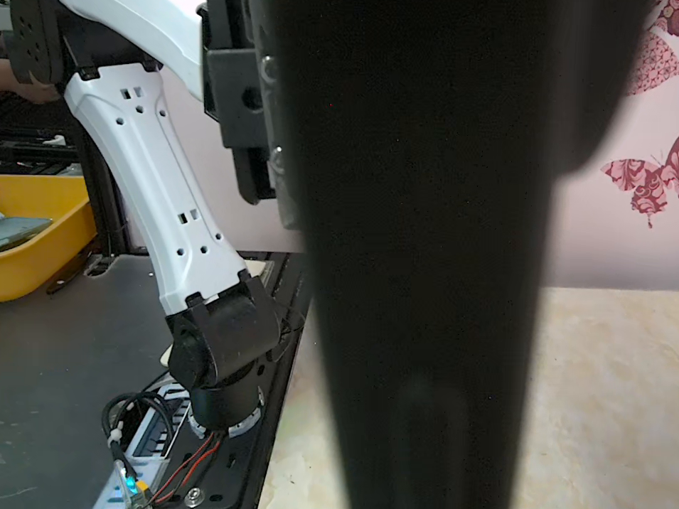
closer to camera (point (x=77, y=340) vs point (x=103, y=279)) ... point (x=77, y=340)
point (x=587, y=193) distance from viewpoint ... 701 mm
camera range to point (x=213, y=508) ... 448 mm
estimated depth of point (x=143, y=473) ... 486 mm
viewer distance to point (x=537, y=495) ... 434 mm
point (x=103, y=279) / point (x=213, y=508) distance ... 406 mm
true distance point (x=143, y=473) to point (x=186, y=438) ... 43 mm
